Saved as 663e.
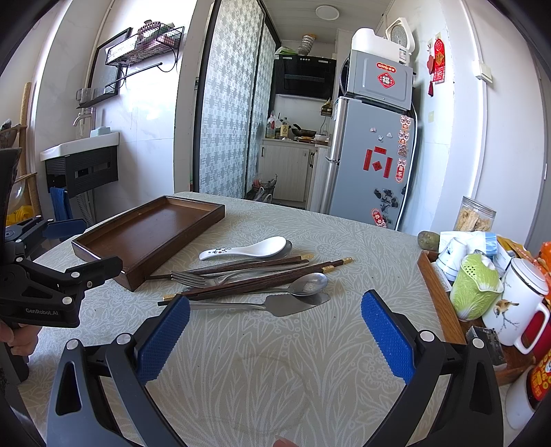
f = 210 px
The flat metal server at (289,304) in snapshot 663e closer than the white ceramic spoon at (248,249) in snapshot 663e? Yes
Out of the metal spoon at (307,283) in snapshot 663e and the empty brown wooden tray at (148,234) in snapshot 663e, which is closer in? The metal spoon
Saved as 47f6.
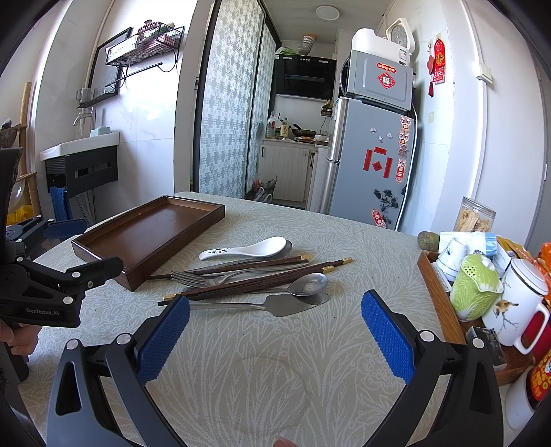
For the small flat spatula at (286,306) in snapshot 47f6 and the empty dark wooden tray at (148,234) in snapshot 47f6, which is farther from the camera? The empty dark wooden tray
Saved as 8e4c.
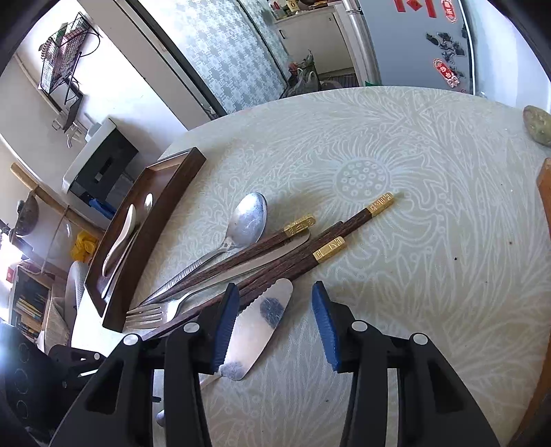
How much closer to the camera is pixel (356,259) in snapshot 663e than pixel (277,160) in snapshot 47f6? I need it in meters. 1.862 m
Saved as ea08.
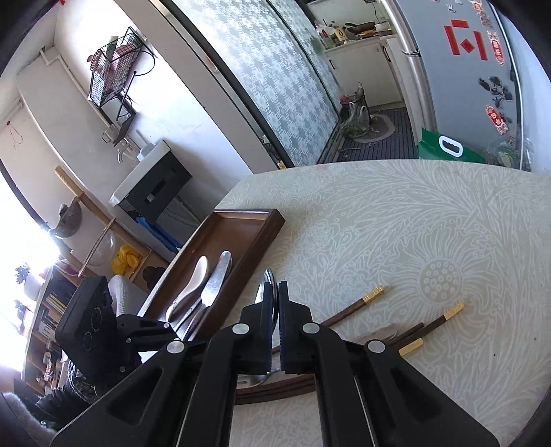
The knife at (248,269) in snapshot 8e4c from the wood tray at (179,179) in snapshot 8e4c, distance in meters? 0.187 m
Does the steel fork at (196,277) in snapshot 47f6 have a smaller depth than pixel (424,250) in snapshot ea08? No
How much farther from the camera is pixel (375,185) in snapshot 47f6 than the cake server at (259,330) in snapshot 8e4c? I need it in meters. 0.772 m
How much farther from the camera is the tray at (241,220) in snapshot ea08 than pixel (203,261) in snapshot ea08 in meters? 0.066 m
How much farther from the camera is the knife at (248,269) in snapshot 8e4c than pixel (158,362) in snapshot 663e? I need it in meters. 0.094 m
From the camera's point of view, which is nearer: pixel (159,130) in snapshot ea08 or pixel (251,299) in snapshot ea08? Pixel (251,299) in snapshot ea08
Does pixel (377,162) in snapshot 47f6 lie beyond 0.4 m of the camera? Yes
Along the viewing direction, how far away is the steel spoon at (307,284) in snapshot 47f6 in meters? 0.266 m
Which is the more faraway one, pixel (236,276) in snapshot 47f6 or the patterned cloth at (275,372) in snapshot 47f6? Pixel (236,276) in snapshot 47f6
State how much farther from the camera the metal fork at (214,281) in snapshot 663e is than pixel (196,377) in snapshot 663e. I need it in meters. 0.120 m
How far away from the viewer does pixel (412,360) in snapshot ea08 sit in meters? 0.124 m
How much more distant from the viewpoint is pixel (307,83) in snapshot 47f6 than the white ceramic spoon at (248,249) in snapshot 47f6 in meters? 1.795 m
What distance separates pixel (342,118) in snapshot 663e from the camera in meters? 0.810 m
